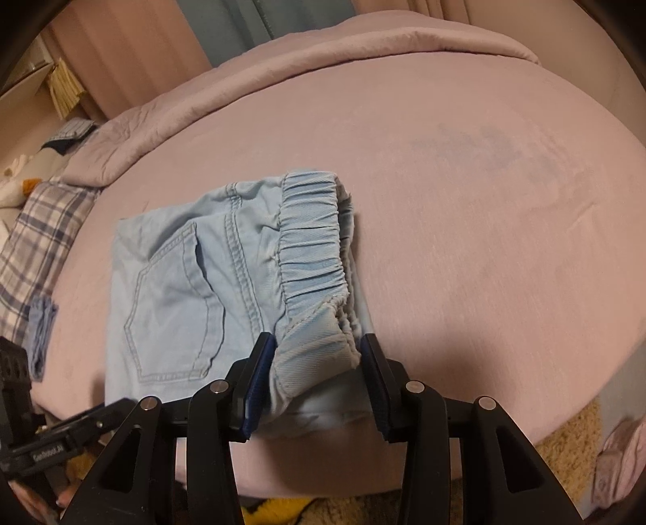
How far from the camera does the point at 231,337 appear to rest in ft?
0.444

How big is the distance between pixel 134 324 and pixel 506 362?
258 millimetres

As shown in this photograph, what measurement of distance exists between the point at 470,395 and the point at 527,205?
13.9 centimetres

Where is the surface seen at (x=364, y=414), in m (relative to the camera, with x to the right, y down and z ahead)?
(0.020, 0.065, 0.105)

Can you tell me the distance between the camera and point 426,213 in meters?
0.153

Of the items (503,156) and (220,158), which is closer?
(503,156)

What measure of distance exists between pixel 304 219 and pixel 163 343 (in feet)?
0.434

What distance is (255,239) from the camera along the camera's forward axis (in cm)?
13.4

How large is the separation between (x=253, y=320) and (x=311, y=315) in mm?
45

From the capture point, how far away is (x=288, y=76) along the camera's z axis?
460 millimetres

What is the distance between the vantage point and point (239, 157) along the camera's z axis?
0.955 feet

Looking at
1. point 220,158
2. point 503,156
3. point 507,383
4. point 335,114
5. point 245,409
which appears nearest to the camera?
point 245,409

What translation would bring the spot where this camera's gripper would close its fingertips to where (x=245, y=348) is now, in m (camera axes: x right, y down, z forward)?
(-0.044, 0.003, 0.001)

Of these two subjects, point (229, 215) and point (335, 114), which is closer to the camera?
point (229, 215)

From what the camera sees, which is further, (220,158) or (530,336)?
(220,158)

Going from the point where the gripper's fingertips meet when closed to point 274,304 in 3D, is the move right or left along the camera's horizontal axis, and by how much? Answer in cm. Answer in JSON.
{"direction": "left", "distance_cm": 2.5}

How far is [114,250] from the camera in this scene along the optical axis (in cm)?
19.0

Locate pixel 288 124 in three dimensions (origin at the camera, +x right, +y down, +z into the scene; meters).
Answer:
(-0.049, -0.219, 0.303)

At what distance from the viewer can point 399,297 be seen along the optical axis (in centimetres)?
13.1

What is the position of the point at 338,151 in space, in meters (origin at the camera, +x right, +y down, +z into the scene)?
(0.016, -0.125, 0.222)

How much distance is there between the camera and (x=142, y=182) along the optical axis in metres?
0.433

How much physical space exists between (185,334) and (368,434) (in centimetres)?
12.6

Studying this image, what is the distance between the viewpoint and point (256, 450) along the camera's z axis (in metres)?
0.112

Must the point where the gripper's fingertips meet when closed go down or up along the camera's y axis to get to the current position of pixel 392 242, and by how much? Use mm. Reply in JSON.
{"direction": "up", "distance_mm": 59}

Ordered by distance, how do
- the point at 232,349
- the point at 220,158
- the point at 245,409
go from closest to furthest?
1. the point at 245,409
2. the point at 232,349
3. the point at 220,158

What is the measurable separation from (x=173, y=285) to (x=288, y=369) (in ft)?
0.357

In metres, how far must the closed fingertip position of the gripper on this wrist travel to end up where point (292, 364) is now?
0.039
